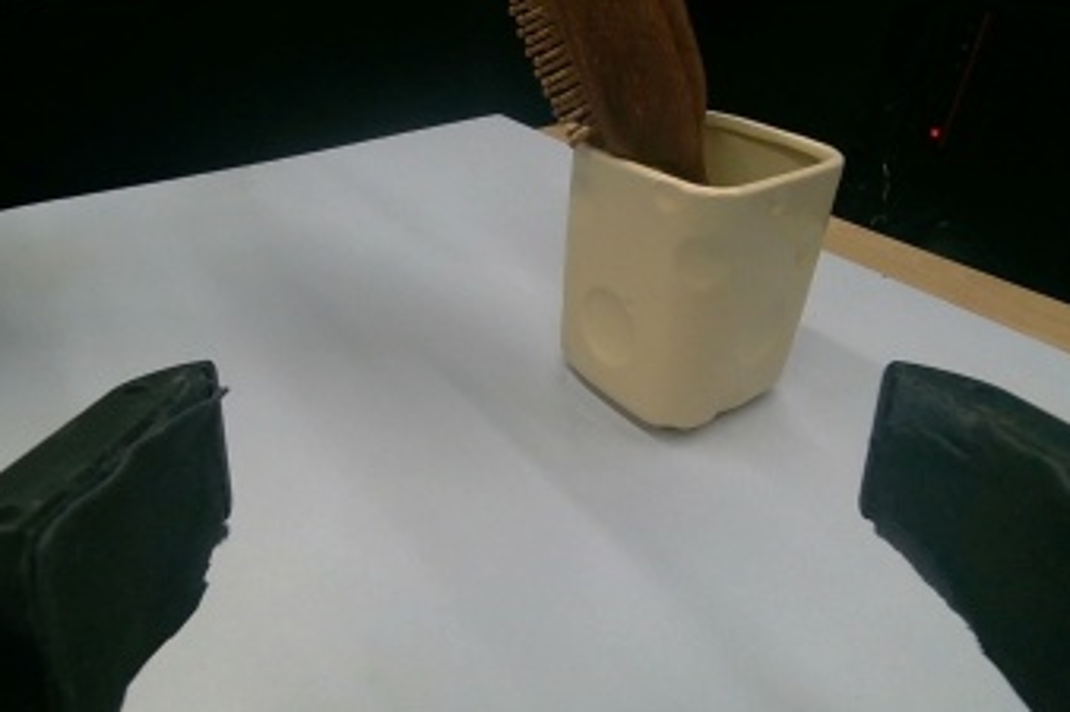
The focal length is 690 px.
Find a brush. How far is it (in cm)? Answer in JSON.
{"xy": [596, 11], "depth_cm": 23.0}
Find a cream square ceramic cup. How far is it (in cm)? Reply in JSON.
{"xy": [691, 254], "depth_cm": 23.8}
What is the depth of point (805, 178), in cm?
23.9
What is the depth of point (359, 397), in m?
0.311
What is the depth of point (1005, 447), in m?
0.069
